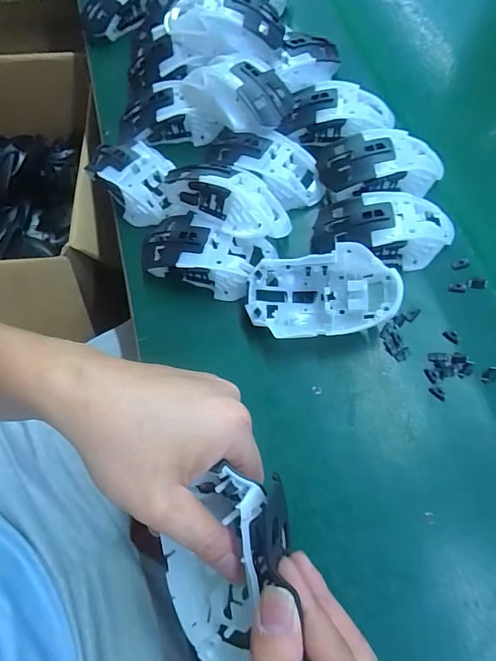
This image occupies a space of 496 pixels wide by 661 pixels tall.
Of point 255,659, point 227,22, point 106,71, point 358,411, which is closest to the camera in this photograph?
point 255,659

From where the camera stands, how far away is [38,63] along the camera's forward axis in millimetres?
626

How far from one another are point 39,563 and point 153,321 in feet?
0.721

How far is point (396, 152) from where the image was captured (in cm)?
34.9

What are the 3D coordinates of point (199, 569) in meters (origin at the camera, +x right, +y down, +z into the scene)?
(-0.030, 0.146, 0.248)

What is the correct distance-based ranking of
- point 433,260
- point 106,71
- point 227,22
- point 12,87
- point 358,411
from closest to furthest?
point 358,411, point 433,260, point 227,22, point 106,71, point 12,87

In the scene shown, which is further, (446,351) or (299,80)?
(299,80)

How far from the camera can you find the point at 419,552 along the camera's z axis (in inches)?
10.70

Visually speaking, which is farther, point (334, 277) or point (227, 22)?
point (227, 22)

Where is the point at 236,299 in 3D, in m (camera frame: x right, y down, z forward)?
(-0.010, -0.027, 0.349)

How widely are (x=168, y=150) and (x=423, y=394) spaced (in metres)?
0.345

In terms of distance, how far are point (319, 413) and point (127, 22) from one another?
511mm

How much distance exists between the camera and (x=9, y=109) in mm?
689

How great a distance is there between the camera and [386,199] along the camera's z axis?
0.340 metres

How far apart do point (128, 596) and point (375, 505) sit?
22.9 centimetres

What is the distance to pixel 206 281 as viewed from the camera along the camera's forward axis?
35.3cm

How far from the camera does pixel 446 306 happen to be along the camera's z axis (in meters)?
0.334

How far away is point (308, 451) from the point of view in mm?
301

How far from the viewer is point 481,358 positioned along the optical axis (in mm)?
315

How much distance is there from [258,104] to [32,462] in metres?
0.396

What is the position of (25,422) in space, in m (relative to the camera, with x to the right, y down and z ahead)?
(-0.223, 0.093, 0.407)

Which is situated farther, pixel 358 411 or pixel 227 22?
pixel 227 22

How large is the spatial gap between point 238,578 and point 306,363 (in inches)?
6.37
